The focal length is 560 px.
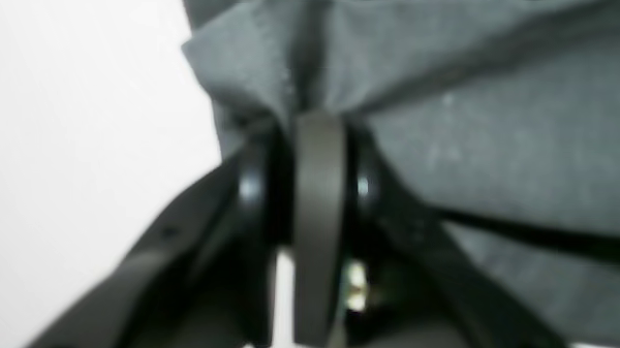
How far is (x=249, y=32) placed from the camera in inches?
4.92

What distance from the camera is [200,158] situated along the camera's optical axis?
0.145m

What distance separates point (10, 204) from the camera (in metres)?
0.179

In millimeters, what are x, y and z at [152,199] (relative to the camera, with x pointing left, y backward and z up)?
(44, -155, -7)

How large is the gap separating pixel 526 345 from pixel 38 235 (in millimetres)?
158

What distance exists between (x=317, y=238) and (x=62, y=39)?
101 millimetres

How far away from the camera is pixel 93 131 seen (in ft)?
0.517

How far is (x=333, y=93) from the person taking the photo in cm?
12.6

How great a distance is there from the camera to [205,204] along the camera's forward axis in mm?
92

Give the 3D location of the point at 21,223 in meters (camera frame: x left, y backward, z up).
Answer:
(0.093, -0.179, -0.016)

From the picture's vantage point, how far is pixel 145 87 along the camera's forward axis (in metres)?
0.146

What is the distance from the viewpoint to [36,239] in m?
0.178

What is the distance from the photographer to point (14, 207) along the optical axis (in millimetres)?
179

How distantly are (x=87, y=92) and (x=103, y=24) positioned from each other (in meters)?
0.020

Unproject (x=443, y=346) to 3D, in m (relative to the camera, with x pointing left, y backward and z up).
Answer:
(-0.017, -0.073, -0.023)

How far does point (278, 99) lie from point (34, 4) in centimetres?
8.2
